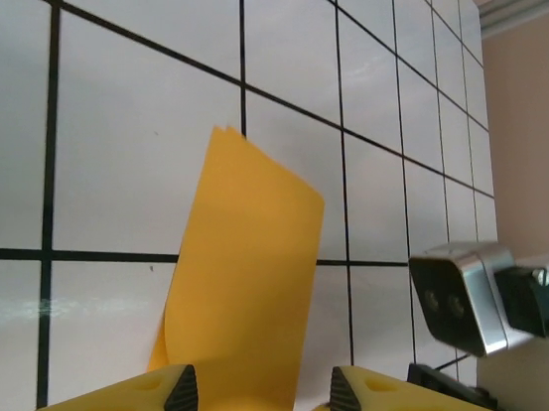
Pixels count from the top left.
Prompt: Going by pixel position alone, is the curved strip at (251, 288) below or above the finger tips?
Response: In the frame, the curved strip at (251, 288) is above the finger tips.

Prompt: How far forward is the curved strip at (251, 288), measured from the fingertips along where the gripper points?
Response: That'd be 11.2 centimetres.

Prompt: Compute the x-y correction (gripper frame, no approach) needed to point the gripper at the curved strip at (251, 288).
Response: The sideways and vertical offset from the gripper's axis to the curved strip at (251, 288) is 0.6 centimetres to the left and 4.6 centimetres down.

